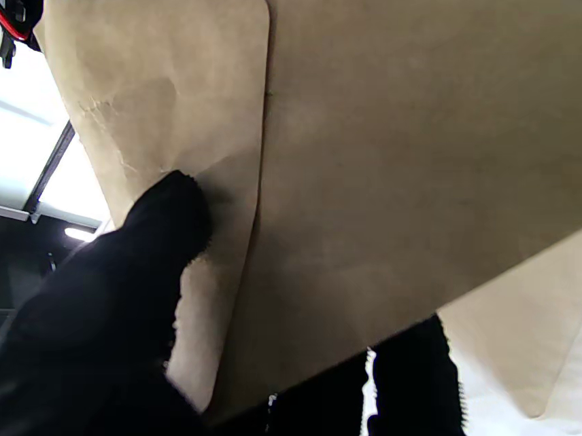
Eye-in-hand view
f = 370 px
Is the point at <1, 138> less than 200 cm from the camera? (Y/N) N
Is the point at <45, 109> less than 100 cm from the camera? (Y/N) N
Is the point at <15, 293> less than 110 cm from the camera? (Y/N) N
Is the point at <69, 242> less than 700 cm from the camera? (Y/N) Y
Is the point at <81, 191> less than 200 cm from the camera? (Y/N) N
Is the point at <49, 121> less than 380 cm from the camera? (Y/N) Y
